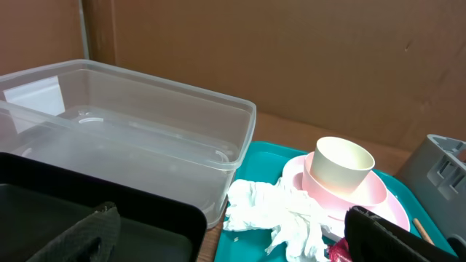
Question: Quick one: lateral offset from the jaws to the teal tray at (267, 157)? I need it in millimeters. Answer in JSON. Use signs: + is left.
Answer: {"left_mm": -62}

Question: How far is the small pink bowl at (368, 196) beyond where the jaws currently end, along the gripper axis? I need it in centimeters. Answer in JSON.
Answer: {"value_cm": 17.8}

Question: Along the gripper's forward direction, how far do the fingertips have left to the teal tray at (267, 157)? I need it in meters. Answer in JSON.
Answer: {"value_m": 0.304}

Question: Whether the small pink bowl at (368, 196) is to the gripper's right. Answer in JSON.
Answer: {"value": true}

